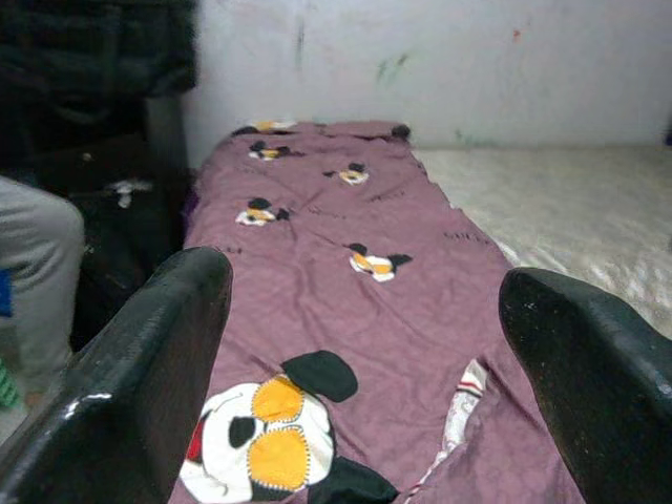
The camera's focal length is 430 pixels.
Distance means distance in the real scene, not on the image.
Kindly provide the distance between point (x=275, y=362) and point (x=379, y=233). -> Around 42.1 cm
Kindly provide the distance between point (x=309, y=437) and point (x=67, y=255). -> Around 68.6 cm
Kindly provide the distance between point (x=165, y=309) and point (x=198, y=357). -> Around 1.6 cm
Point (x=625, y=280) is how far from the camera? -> Around 81.3 cm
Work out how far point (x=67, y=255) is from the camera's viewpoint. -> Around 87.0 cm
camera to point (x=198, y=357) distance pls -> Around 8.2 cm
